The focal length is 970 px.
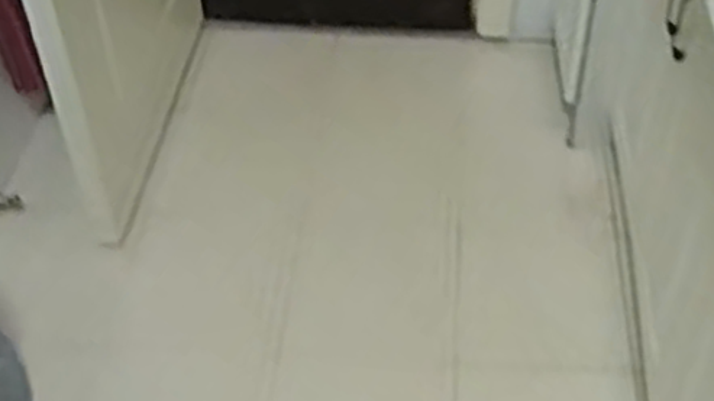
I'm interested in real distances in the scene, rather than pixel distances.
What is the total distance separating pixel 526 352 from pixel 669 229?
439 millimetres

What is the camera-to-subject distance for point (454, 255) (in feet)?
6.283

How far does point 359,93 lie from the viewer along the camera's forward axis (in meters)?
2.217

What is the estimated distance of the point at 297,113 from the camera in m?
2.182

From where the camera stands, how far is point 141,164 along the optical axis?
1979mm

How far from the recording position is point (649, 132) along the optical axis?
1.553 m

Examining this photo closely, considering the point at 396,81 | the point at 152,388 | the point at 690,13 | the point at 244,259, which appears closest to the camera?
the point at 690,13

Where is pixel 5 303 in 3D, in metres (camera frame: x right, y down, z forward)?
(-0.616, 0.176, 1.790)

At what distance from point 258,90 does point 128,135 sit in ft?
1.167

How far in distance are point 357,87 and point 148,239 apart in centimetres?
61.5

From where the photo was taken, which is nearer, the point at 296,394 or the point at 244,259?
the point at 296,394

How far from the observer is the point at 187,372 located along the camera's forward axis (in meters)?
1.706

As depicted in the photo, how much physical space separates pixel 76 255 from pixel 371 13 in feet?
3.044

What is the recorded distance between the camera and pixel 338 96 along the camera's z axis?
2.223 metres

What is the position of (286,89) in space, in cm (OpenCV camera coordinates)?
(-16.0, -25.6, 221.8)

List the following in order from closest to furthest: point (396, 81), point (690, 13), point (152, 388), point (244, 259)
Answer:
point (690, 13) → point (152, 388) → point (244, 259) → point (396, 81)

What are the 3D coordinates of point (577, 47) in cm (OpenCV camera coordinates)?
(43.7, -30.4, 188.2)

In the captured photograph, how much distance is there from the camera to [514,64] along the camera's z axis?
2.212m

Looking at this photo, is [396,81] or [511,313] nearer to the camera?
[511,313]

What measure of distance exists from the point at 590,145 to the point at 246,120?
2.442 ft

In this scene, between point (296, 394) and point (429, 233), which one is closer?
point (296, 394)

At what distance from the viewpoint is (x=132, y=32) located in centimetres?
190.4

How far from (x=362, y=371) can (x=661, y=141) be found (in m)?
0.650
